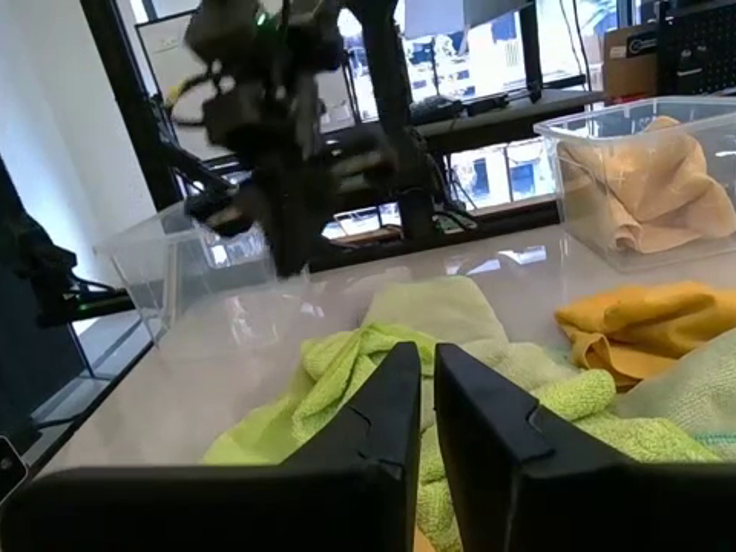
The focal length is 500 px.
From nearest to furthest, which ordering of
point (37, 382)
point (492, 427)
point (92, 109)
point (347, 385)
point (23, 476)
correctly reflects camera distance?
1. point (492, 427)
2. point (347, 385)
3. point (23, 476)
4. point (37, 382)
5. point (92, 109)

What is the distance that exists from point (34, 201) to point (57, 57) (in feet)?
2.877

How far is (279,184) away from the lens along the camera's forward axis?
0.368 m

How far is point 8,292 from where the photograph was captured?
247.0 centimetres

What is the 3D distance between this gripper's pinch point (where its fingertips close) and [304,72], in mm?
367

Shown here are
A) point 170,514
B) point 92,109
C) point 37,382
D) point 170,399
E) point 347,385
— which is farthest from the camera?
point 92,109

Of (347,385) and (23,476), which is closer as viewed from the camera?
(347,385)

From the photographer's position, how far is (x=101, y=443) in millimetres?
452

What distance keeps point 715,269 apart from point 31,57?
3624 mm

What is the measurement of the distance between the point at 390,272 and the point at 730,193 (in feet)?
1.326

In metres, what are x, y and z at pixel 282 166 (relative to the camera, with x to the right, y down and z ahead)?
(-0.062, -0.080, 0.368)

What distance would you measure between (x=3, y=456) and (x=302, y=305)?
34.3 cm

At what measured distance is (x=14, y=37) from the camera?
2854 millimetres

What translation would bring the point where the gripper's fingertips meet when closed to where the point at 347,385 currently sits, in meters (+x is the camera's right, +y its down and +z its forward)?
(-0.027, 0.052, 0.215)

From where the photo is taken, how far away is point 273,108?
0.354 meters

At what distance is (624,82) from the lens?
2.034m

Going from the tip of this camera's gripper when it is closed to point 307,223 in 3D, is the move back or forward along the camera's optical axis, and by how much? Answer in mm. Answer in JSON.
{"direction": "forward", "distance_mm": 260}

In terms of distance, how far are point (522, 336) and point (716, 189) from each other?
10.31 inches

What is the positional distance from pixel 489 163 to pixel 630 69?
1.315 m

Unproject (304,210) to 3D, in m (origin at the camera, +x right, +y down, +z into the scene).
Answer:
(-0.046, -0.047, 0.368)

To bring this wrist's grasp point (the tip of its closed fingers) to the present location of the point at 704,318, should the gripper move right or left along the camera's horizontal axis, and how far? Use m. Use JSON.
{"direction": "right", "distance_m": 0.216}

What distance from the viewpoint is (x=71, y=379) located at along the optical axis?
278.7 cm

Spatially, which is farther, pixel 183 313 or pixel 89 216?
pixel 89 216

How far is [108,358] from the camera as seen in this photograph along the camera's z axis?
304.4 cm

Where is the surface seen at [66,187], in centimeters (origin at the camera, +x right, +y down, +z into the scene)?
(-185.6, -54.3, 311.9)

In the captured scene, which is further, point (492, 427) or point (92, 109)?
point (92, 109)

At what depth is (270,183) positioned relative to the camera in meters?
0.373
